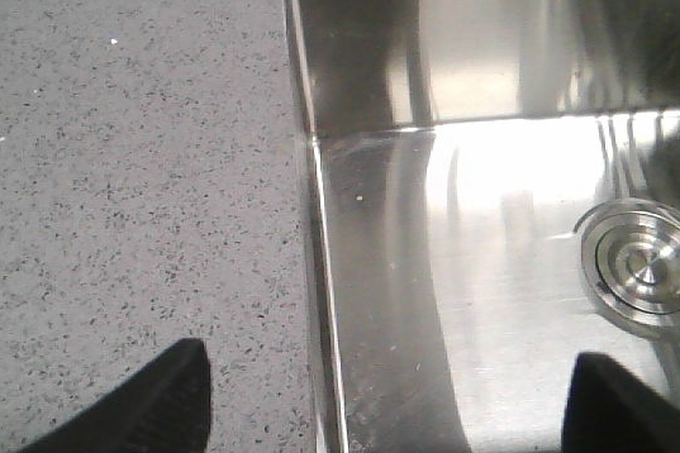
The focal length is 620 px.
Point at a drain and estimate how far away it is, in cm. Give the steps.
Pixel: (652, 281)
Edges: (631, 199), (665, 337)
Span in the image = √((665 − 631)² + (337 − 199)²) = 142 px
Physical span ≈ 12.5 cm
Depth = focal length × physical span ÷ span in the image = 620 × 12.5 ÷ 142 = 54.6 cm
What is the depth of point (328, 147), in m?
0.54
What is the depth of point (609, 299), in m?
0.52
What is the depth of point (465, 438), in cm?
44.4
